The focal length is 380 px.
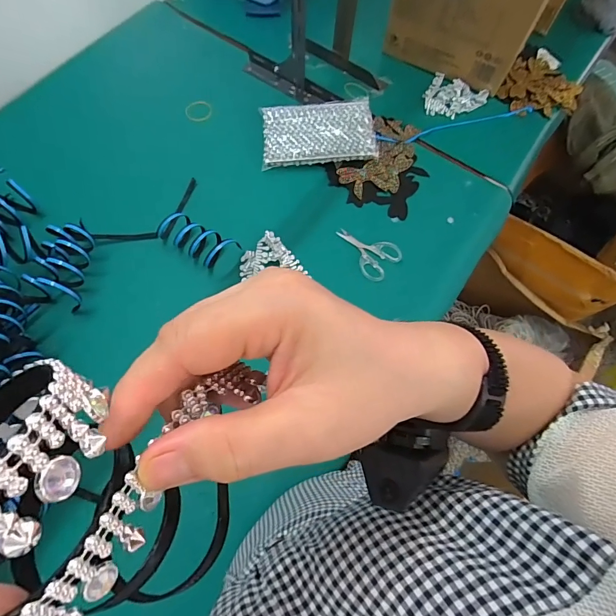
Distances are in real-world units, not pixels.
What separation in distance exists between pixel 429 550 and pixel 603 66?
1762 millimetres

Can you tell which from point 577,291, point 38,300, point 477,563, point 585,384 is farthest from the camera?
point 577,291

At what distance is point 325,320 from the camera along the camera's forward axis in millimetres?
127

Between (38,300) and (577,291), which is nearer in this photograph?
(38,300)

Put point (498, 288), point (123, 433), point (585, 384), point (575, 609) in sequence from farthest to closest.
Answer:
point (498, 288), point (585, 384), point (575, 609), point (123, 433)

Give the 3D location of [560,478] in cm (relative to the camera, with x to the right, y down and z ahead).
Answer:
(14.3, 9.7, 21.8)

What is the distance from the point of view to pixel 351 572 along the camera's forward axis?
21.5 centimetres

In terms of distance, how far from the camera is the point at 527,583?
0.18m

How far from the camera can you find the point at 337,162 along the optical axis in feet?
2.38

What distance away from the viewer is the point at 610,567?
0.535ft

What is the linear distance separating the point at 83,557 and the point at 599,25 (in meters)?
1.34

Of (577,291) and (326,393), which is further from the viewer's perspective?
(577,291)

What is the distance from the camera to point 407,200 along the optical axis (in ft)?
2.34

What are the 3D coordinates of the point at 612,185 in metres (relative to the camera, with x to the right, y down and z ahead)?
(0.916, -0.368, 1.150)

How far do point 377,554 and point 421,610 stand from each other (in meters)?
0.03

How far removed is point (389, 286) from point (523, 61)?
0.65 metres

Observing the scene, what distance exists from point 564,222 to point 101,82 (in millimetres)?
1470

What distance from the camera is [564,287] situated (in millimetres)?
1083

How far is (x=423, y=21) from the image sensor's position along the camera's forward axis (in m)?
0.78

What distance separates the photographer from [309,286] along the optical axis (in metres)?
0.13

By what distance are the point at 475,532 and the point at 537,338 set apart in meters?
1.11

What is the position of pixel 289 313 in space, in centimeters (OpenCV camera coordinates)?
(-0.6, 0.2, 12.2)
